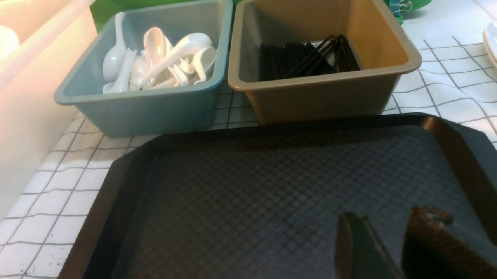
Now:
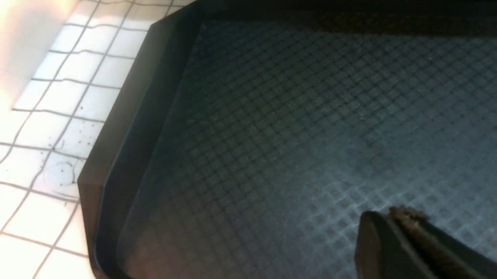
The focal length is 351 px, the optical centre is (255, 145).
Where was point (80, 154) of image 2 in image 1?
[50, 275]
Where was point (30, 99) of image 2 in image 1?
[3, 235]
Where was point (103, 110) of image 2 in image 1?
[72, 234]
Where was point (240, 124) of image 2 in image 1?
[190, 227]
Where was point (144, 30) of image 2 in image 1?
[106, 167]
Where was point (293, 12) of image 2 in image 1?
[223, 141]
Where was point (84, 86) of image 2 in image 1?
[54, 217]
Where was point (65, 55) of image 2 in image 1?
[37, 195]
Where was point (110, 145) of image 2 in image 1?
[80, 257]
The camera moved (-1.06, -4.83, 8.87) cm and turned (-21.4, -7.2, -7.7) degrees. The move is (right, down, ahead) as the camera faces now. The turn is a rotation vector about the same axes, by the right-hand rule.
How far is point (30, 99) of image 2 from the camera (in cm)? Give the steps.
In image 1: (3, 235)
Lens distortion: small
Without the rotation = (3, 235) rotated by (21.4, 7.2, 7.7) degrees = (66, 71)
Parallax in x = 66 - 30 = 36 px
Pixels from centre = 66 - 255 = -189 px
Depth = (focal length · move right - pixels from centre · move ahead) / parallax = (351 · (-1.06) - (-189) · 8.87) / 36 = (-372.06 - (-1676.43)) / 36 = 1304.37 / 36 = 36.2 cm
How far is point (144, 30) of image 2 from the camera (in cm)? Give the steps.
In image 1: (106, 167)
Lens distortion: small
Without the rotation = (106, 167) rotated by (21.4, 7.2, 7.7) degrees = (156, 16)
Parallax in y = 16 - 30 = -14 px
Pixels from centre = 16 - 145 = -129 px
Depth = (focal length · move down - pixels from centre · move ahead) / parallax = (351 · (-4.83) - (-129) · 8.87) / (-14) = (-1695.33 - (-1144.23)) / (-14) = -551.1 / (-14) = 39.4 cm
